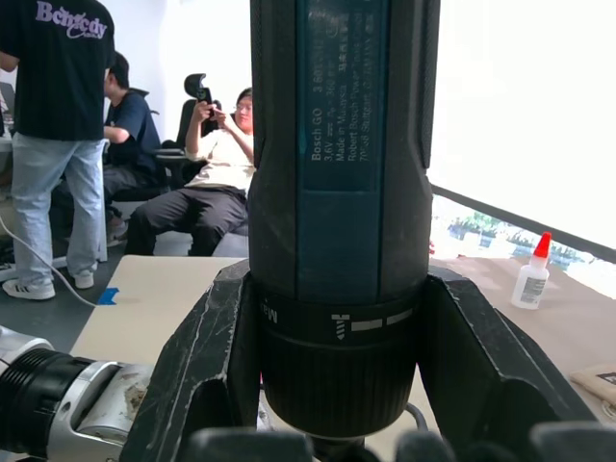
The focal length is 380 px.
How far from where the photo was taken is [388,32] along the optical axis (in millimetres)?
61

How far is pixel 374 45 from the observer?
0.201 ft

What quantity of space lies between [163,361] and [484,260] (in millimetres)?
799

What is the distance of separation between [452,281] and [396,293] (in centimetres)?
1.3

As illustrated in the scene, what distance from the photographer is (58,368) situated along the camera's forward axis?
9.12 inches

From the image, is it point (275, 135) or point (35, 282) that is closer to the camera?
point (275, 135)

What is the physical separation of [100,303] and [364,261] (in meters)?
0.50

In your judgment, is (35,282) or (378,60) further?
(35,282)

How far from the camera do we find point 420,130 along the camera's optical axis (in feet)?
0.22

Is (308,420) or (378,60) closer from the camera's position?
(378,60)

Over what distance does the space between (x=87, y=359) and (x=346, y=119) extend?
262mm

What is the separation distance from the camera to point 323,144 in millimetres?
65

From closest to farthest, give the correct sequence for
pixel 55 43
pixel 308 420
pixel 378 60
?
1. pixel 378 60
2. pixel 308 420
3. pixel 55 43

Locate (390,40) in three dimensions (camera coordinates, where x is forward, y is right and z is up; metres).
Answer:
(0.061, 0.014, 0.031)

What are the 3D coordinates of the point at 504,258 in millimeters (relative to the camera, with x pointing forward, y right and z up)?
(792, 418, -62)

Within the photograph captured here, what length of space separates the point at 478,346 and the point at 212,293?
49 mm

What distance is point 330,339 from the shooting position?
0.237ft

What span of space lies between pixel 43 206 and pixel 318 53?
1922 millimetres

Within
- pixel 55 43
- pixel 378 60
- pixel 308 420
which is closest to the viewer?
pixel 378 60

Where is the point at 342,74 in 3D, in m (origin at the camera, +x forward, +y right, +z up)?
(0.062, 0.006, 0.026)

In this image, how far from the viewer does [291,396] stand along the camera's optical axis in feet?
0.27

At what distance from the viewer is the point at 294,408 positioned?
0.273 ft

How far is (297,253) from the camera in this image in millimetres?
70
